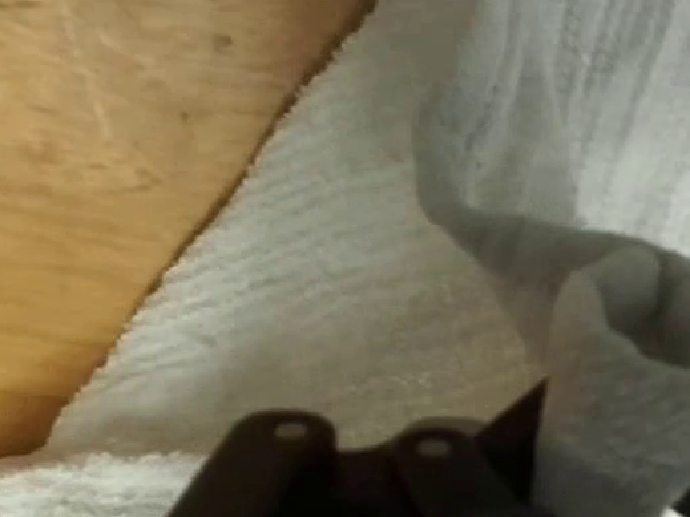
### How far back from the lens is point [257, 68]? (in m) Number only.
0.235

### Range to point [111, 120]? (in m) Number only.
0.240

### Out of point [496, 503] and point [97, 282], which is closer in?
point [496, 503]

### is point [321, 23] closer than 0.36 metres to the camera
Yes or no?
Yes.

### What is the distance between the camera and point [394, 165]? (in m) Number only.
0.240

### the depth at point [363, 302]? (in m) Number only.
0.254

